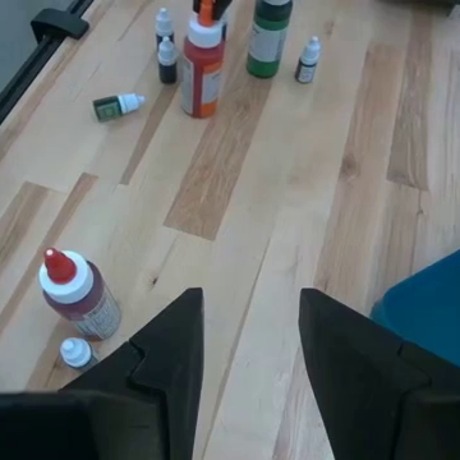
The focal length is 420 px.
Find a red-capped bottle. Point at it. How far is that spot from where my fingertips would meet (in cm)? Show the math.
Where the fingertips would meet: at (252, 303), depth: about 10.9 cm
Red-capped bottle: at (76, 291), depth: about 23.0 cm
Forward = object depth - fingertip depth = 23.0 - 10.9 = 12.1 cm
Right of the fingertips: about -8.6 cm
Down from the fingertips: about 1.4 cm
Total distance = sqrt(forward^2 + right^2 + down^2) = sqrt(12.1^2 + (-8.6)^2 + 1.4^2) = 14.9 cm
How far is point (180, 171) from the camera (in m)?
0.38
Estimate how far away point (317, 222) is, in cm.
36.2
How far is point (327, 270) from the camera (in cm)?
34.2
